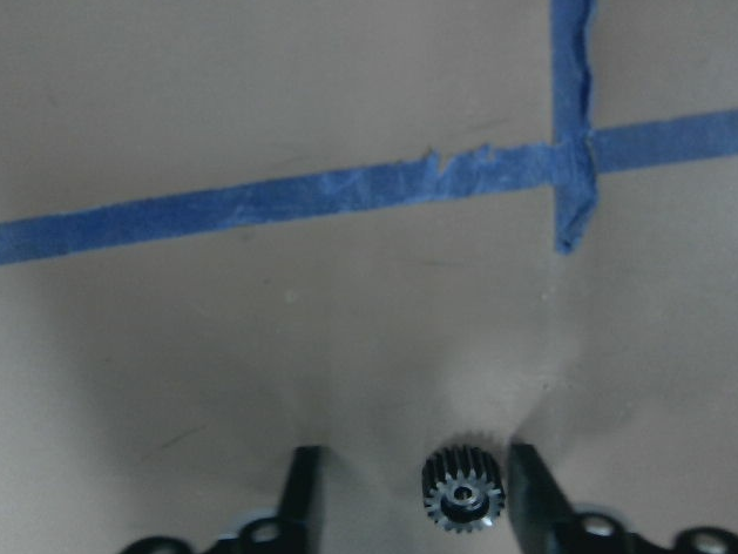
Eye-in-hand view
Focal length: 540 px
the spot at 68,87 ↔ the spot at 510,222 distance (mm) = 103
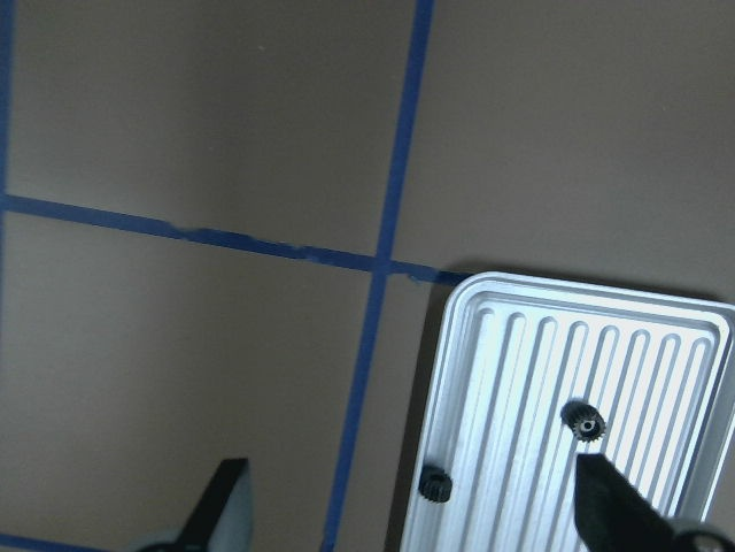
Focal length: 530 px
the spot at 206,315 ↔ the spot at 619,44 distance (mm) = 299
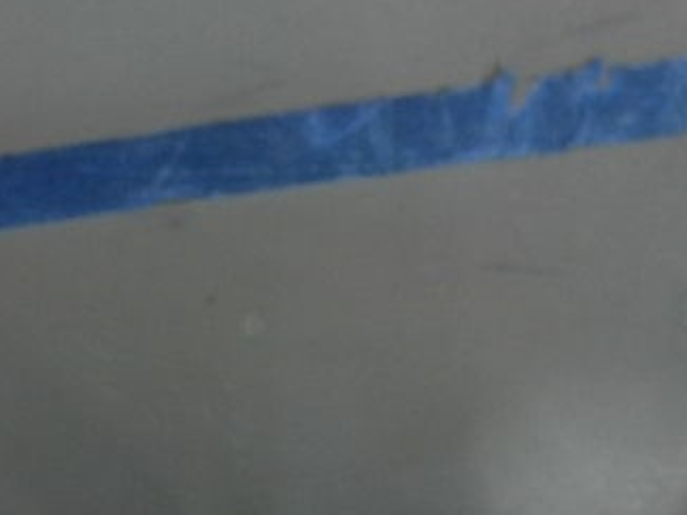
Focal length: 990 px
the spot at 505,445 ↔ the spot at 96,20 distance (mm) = 82
